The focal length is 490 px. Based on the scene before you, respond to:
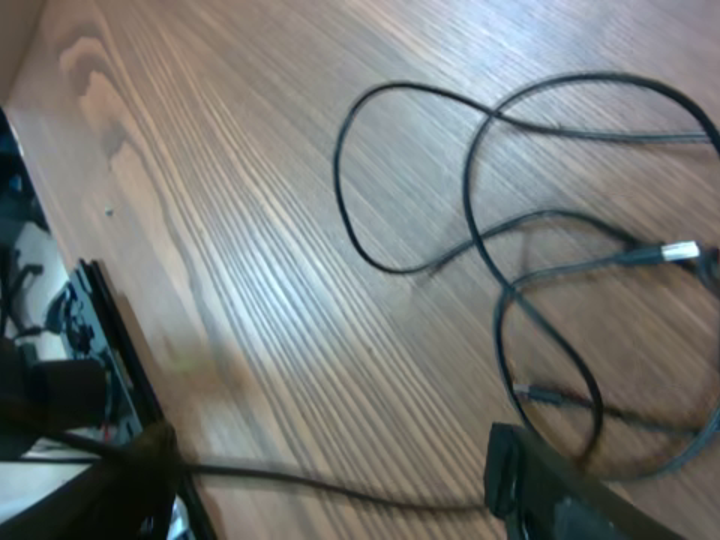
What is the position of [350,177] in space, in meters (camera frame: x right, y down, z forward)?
(-0.007, -0.062, 0.328)

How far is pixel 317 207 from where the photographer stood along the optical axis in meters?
0.342

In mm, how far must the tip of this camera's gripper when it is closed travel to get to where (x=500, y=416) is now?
187

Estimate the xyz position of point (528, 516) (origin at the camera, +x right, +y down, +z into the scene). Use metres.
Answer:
(0.028, 0.041, 0.082)

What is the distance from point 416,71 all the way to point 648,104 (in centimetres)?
13.3

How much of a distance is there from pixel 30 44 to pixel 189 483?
656 mm

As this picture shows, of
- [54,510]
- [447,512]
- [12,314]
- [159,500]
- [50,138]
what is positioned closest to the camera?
[54,510]

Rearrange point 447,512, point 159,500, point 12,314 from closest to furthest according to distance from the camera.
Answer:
point 159,500
point 447,512
point 12,314

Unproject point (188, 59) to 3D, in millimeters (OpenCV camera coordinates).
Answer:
(-161, -197, 445)

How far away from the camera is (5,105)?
706mm

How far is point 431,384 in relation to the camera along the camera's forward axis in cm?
28.3

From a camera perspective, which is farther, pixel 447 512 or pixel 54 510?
pixel 447 512

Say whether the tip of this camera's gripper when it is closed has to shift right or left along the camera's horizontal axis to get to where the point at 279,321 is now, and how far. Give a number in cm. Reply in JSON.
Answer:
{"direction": "left", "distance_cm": 5.5}

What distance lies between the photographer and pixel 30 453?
0.364 meters

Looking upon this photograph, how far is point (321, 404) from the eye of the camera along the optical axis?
32.6 cm

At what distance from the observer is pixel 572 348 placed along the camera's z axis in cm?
24.2

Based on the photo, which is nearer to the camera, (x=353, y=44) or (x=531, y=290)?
(x=531, y=290)

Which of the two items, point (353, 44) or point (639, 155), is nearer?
point (639, 155)

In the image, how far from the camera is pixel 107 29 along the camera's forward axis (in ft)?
1.771

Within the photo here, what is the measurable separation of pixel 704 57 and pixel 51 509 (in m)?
0.283

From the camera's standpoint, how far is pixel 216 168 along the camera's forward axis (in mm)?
408

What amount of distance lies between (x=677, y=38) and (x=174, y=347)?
406mm

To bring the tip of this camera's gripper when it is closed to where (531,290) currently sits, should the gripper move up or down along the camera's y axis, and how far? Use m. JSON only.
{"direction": "up", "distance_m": 0.024}

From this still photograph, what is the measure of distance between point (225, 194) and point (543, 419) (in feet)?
0.947

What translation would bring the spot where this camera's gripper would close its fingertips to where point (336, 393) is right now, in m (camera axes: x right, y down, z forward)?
(-0.011, 0.047, 0.225)

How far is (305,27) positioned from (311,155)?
10.2cm

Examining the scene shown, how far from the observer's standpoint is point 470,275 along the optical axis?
276 millimetres
